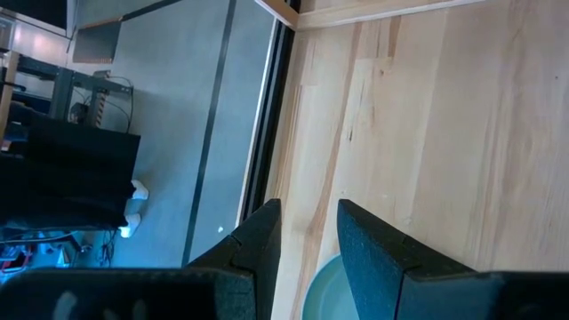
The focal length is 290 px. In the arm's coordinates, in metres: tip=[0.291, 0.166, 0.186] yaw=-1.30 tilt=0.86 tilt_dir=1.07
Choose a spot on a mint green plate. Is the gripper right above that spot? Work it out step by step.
Mint green plate: pixel (322, 289)
Going straight down, the gripper lands at: (438, 217)
Gap right in the image ≈ -0.119 m
Gap up in the image ≈ -0.075 m
Image right, in the arm's axes = (cos(yaw), sin(yaw)) = (cos(-1.30), sin(-1.30)) = (0.267, -0.964)
Image up, in the arm's axes = (-sin(yaw), cos(yaw)) = (0.964, 0.267)
Move = gap right * image right + gap up * image up = -0.119 * (0.267, -0.964) + (-0.075) * (0.964, 0.267) = (-0.104, 0.095) m
New position = tip + move = (0.291, 0.166) + (-0.104, 0.095) = (0.187, 0.261) m
Distance to move = sqrt((-0.104)^2 + 0.095^2) = 0.141 m
Lined up (within 0.02 m)? 0.141 >= 0.02, so no
